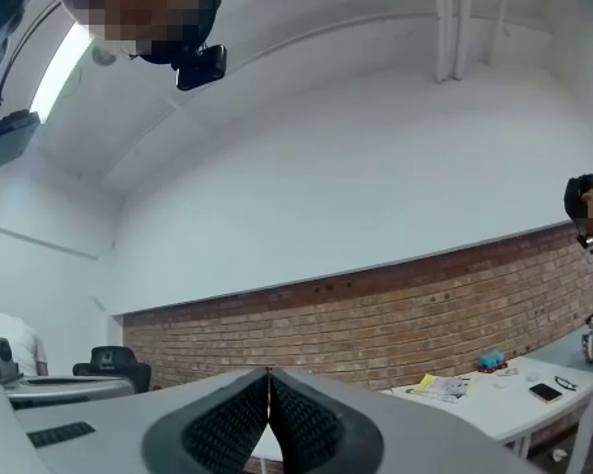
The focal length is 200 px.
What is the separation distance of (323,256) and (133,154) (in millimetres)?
2404

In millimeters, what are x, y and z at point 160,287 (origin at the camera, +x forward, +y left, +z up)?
(1415, 1177, -408)

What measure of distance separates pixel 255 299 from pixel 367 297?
724 mm

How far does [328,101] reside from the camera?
5.134ft

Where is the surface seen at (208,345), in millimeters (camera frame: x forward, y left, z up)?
(1237, 658, -806)

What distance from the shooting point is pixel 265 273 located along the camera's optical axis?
1156mm

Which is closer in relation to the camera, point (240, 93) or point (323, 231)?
point (323, 231)

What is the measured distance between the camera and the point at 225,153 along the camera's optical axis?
5.650 feet

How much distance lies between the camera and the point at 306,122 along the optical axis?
60.36 inches

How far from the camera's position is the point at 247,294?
130.0 centimetres

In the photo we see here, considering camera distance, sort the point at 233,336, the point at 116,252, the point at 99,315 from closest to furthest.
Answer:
1. the point at 233,336
2. the point at 99,315
3. the point at 116,252

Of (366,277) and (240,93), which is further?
(240,93)

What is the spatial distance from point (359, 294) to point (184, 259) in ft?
4.33

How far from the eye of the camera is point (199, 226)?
1491 mm

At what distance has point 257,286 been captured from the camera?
1.14 meters

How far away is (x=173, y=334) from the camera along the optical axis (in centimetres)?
137.1

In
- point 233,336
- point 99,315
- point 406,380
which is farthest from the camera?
point 99,315

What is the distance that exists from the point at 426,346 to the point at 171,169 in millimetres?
2778

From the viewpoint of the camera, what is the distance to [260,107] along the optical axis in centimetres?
179.3

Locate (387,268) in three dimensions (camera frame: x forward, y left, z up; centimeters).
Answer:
(109.4, -52.6, -16.7)

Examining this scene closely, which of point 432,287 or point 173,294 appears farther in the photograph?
point 173,294

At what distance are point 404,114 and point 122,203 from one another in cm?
343.3

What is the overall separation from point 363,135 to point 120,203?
3119mm
